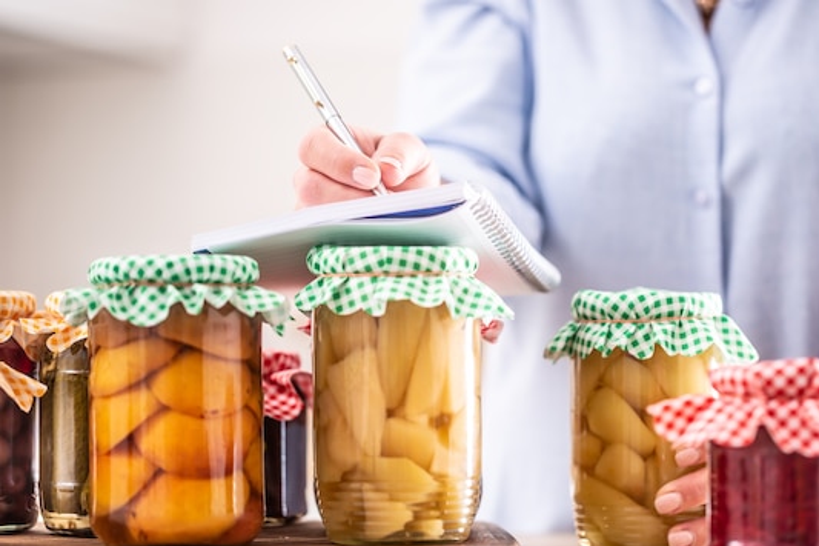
Hey, how wide's the jar of preserved pear near x=397, y=391? 8.7 cm.
How far is the red jam jar near x=781, y=476 from me, looking through this camera? 98.5 cm.
Please tell me the depth of the jar of preserved pear near x=397, y=391 as seen from the camera. 109.0 cm.
How big is the jar of preserved pear near x=397, y=391 along its longest side? 15.4 cm.
Longest visible extent of the spiral notebook near x=392, y=228? 19.3 cm.
